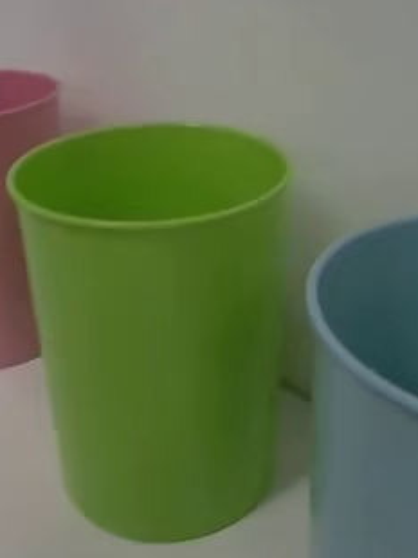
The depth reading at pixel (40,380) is 0.601 metres.
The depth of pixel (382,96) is 0.428 metres.
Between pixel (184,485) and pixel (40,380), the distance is 0.212 metres.
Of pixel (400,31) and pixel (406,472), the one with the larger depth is pixel (400,31).
